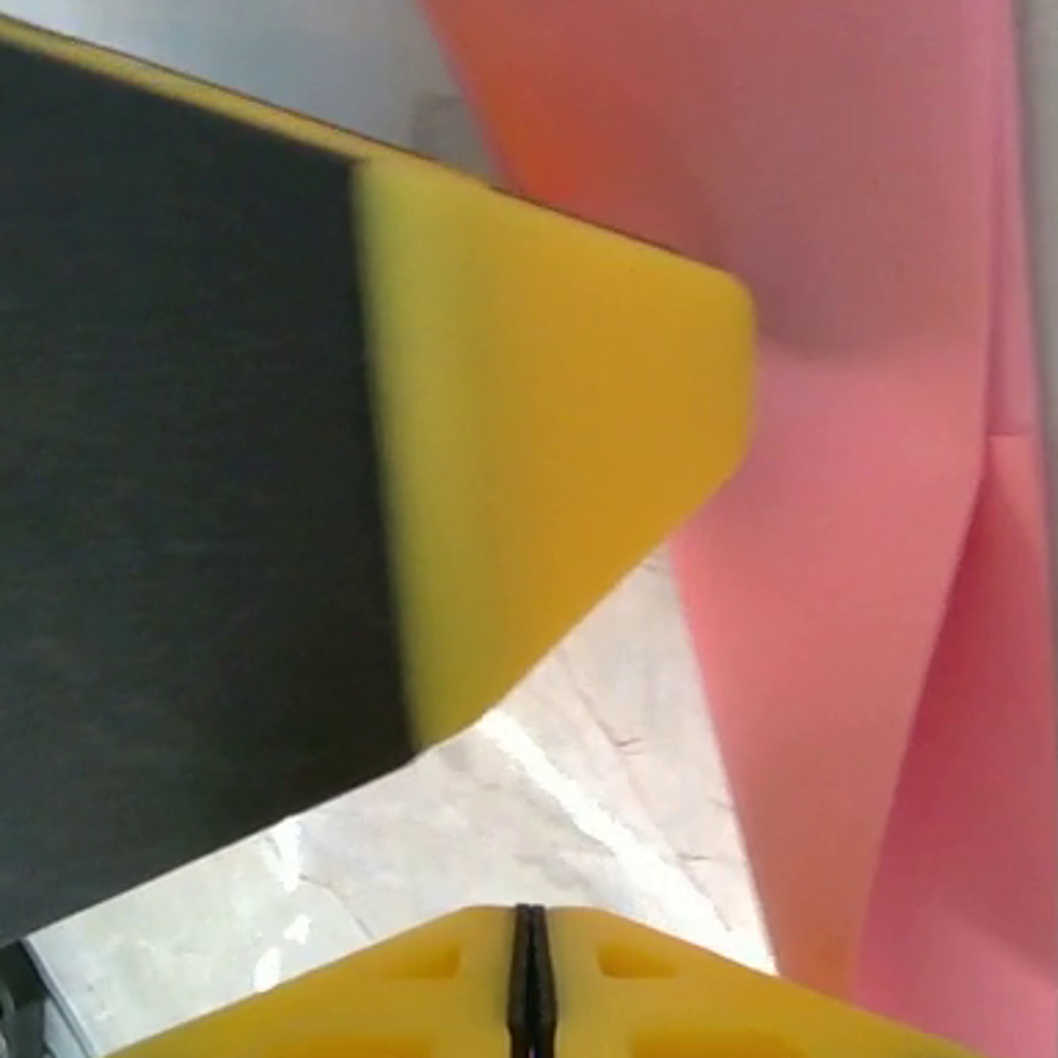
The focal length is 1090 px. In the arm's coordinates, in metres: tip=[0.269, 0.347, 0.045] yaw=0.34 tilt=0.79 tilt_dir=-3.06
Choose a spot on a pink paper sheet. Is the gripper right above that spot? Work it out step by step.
Pink paper sheet: at (761, 78)
Going straight down, the gripper lands at: (750, 814)
Offset right in the image ≈ -0.001 m
Offset up in the image ≈ 0.072 m
Image right, in the arm's axes = (cos(yaw), sin(yaw)) = (cos(0.34), sin(0.34)) = (0.943, 0.333)
Image up, in the arm's axes = (-sin(yaw), cos(yaw)) = (-0.333, 0.943)
Move = offset right * image right + offset up * image up = -0.001 * (0.943, 0.333) + 0.072 * (-0.333, 0.943) = (-0.025, 0.068) m
Goal = tip + move = (0.269, 0.347) + (-0.025, 0.068) = (0.244, 0.415) m
Distance to move = sqrt((-0.025)^2 + 0.068^2) = 0.072 m
Lined up (within 0.02 m)? 0.072 >= 0.02, so no
